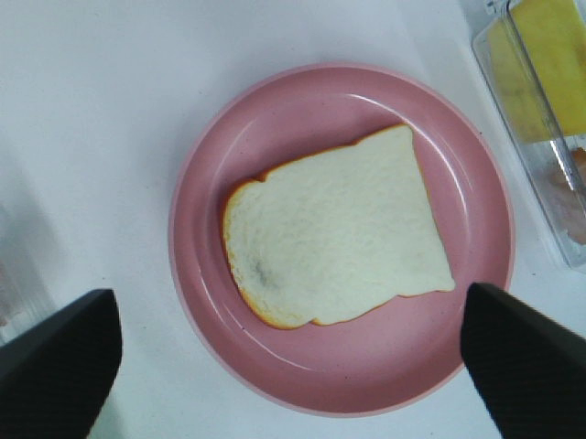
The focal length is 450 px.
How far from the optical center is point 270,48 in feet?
0.978

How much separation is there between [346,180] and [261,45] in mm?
107

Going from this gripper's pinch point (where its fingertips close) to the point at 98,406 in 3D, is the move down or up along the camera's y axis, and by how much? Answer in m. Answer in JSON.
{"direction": "down", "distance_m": 0.017}

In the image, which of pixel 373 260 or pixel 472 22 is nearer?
pixel 373 260

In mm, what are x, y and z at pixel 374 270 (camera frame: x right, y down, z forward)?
(50, 43, 275)

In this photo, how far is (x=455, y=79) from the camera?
1.030 feet

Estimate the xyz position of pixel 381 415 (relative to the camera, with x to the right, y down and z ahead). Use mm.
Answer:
(60, 143, 301)

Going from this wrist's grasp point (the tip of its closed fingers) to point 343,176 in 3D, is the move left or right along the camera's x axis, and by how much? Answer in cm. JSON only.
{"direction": "right", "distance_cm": 3.2}

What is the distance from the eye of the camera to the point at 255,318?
283mm

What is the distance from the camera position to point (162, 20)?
0.289 m

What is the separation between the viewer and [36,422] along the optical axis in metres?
0.083

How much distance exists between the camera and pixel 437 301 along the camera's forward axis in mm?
300

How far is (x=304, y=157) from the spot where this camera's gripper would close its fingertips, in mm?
163

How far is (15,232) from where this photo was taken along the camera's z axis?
0.279 meters

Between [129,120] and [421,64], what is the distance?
7.77 inches

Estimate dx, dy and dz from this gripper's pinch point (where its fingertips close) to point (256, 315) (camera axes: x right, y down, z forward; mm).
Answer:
(-21, 38, 153)

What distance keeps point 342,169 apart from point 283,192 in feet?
0.127

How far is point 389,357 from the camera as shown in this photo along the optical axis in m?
0.295

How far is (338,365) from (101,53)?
24.8 cm

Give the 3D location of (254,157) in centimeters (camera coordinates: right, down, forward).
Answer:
(-2.4, -2.7, 29.0)

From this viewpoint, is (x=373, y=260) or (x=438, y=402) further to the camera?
(x=438, y=402)

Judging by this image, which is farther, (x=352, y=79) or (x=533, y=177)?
(x=533, y=177)

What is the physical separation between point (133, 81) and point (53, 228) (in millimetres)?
103

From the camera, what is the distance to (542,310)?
31.9 centimetres

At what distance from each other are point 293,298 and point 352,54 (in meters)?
0.166
